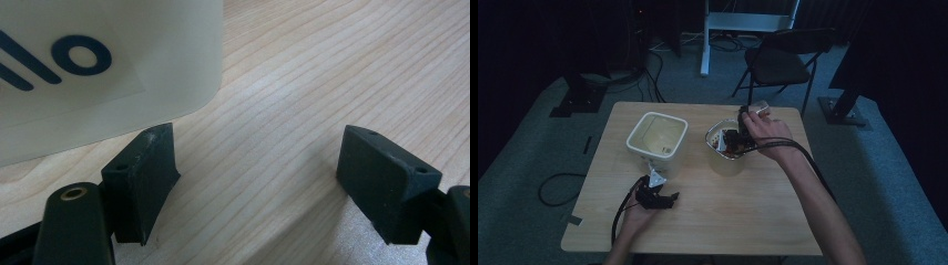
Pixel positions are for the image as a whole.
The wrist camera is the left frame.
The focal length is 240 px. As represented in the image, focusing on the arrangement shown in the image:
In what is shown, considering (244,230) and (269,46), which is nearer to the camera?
(244,230)

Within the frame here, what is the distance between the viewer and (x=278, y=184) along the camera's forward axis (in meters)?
0.10

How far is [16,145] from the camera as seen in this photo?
93 millimetres

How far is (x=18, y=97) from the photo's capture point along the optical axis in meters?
0.07

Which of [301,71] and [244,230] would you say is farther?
[301,71]

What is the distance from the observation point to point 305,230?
0.09 m

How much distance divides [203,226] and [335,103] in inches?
3.37

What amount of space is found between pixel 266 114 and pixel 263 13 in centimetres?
7.5

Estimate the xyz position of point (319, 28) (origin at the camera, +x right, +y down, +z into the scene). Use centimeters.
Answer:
(5.2, -6.4, 14.6)

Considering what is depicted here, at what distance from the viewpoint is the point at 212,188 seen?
0.10m

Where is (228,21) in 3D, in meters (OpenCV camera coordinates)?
(-0.004, -0.069, 0.148)

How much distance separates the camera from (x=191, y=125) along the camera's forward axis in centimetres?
11.4

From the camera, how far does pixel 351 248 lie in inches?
3.53

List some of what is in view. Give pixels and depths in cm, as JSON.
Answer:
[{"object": "white square container", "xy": [100, 71], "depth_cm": 7.6}]

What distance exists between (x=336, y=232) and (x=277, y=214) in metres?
0.02

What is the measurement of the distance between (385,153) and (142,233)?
0.07 m

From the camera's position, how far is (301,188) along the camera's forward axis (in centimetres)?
10.0

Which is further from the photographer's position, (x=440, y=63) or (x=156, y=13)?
(x=440, y=63)
